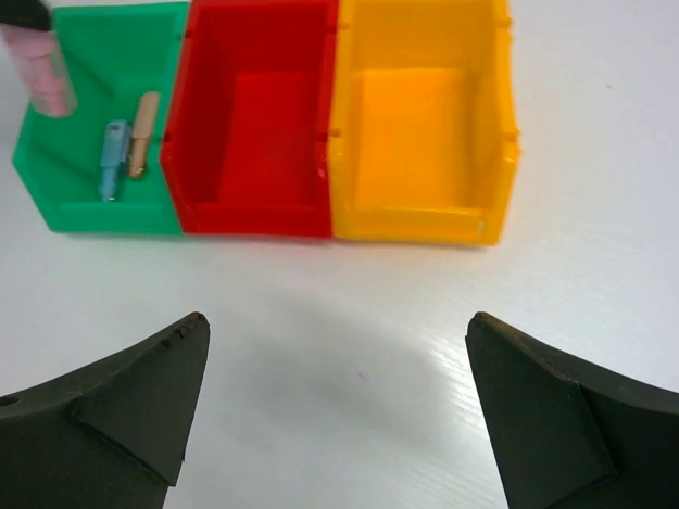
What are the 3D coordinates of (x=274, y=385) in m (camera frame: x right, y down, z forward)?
(-0.049, 0.099, 0.320)

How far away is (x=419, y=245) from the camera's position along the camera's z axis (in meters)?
0.33

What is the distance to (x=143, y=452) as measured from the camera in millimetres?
99

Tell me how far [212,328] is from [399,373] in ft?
0.49

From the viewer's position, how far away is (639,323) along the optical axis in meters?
0.30

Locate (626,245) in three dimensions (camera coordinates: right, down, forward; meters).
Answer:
(0.213, -0.006, 0.312)

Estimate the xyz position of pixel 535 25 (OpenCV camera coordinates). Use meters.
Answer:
(0.173, -0.203, 0.374)

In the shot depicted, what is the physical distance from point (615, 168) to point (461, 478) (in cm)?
26.0

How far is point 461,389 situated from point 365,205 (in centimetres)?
14.7

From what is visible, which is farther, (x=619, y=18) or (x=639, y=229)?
(x=619, y=18)

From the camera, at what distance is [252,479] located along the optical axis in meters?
0.30

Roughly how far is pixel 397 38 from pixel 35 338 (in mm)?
391

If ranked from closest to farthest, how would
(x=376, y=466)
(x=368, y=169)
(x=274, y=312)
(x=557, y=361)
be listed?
(x=557, y=361)
(x=376, y=466)
(x=274, y=312)
(x=368, y=169)

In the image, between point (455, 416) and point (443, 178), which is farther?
point (443, 178)

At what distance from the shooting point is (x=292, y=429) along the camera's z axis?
0.31 meters

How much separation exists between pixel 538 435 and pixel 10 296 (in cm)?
42.8

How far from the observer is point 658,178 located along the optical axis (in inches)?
12.69

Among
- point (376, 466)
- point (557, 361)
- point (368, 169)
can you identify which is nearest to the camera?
point (557, 361)

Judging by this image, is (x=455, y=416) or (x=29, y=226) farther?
(x=29, y=226)

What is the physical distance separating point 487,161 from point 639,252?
5.18 inches

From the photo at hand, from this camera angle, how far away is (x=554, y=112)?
13.74 inches

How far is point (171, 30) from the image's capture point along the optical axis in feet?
1.16

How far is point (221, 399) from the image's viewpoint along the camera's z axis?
323mm
